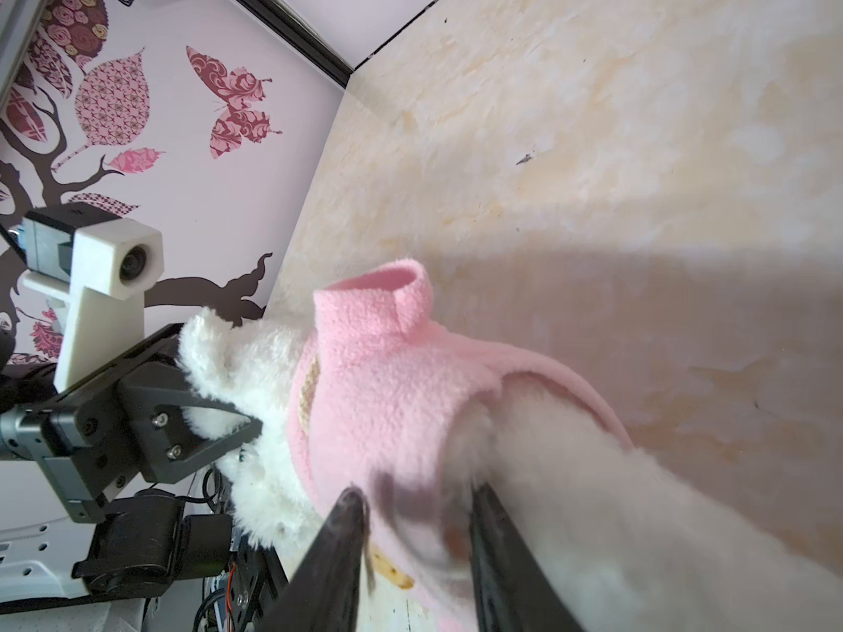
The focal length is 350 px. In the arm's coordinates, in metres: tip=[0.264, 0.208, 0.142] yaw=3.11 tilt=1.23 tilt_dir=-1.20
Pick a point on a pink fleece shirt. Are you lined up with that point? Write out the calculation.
Pink fleece shirt: at (402, 372)
Where the gripper would land if it went straight down: (409, 502)
Offset right in the picture ≈ 0.005 m
Offset up in the picture ≈ 0.031 m
Picture right, in the arm's axes = (cos(yaw), sin(yaw)) = (cos(3.11), sin(3.11)) = (-1.000, 0.032)
Picture up, in the arm's axes = (-sin(yaw), cos(yaw)) = (-0.032, -1.000)
Move = offset right · picture right + offset up · picture up = 0.005 · (-1.000, 0.032) + 0.031 · (-0.032, -1.000) = (-0.006, -0.031) m
Target = tip + move = (0.264, 0.208) + (-0.006, -0.031) = (0.258, 0.177) m
Length of the move = √((-0.006)² + (-0.031)²) = 0.032 m
Lined up (within 0.02 m)? 0.032 ≥ 0.02, so no
